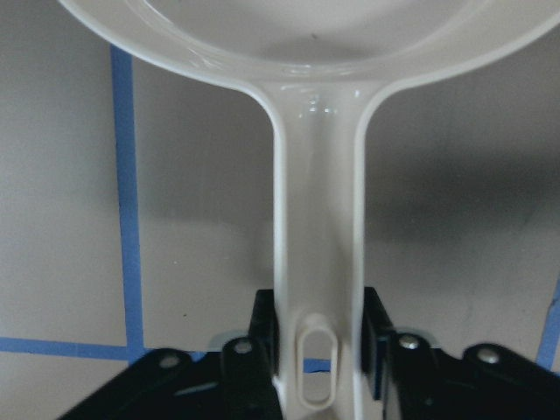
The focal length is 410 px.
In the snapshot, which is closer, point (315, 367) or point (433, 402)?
point (433, 402)

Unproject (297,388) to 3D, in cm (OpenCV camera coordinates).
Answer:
(0.4, 6.8, 15.4)

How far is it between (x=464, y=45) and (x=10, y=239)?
249mm

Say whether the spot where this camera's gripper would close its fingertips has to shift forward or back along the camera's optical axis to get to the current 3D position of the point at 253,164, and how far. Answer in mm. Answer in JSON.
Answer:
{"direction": "forward", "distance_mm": 48}

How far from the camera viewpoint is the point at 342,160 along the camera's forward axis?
158 mm

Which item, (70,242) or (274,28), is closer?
(274,28)

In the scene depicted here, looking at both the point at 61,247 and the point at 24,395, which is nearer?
the point at 61,247

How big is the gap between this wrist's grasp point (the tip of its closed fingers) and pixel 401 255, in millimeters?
79

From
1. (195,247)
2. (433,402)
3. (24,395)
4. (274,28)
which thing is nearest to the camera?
(433,402)

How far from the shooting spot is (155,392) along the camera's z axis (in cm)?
9.2

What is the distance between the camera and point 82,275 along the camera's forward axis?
0.23 meters

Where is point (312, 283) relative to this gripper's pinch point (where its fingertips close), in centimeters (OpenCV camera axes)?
(-0.1, -1.0, 0.1)

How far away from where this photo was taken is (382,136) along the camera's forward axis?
203mm

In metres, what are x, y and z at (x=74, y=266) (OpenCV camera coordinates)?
(-0.117, 0.032, 0.225)

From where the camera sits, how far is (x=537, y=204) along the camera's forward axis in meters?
0.21

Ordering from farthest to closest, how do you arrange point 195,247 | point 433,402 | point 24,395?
1. point 24,395
2. point 195,247
3. point 433,402

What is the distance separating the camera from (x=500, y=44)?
176mm

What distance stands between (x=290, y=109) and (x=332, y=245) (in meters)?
0.06

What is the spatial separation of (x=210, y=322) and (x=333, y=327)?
0.10m

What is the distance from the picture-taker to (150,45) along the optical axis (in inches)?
6.54

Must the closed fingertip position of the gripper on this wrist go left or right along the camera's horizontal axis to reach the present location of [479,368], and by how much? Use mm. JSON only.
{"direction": "right", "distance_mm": 35}

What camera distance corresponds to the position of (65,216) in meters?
0.22

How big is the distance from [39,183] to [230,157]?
0.10 m

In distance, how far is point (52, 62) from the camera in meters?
0.20

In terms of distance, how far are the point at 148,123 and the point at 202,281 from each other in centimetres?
8.8

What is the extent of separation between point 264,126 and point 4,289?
17.3 centimetres

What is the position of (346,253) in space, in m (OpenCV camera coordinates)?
(0.023, 0.017, 0.157)
